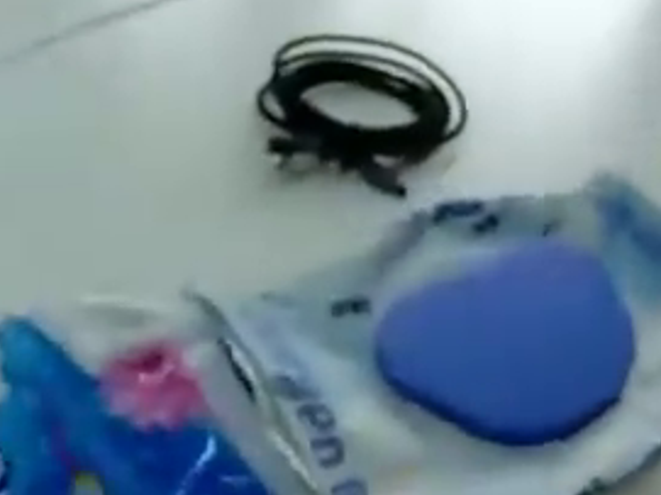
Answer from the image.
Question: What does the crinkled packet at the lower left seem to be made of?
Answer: Thin, shiny plastic

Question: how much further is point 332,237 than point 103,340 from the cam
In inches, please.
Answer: 1.7

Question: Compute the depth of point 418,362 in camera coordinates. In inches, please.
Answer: 6.2

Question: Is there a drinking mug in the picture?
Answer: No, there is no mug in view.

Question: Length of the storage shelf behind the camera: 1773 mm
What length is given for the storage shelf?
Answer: 1773 mm

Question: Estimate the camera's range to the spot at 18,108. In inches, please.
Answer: 10.3

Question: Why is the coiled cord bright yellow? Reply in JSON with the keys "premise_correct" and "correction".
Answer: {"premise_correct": false, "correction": "The coiled cord is black, not bright yellow."}

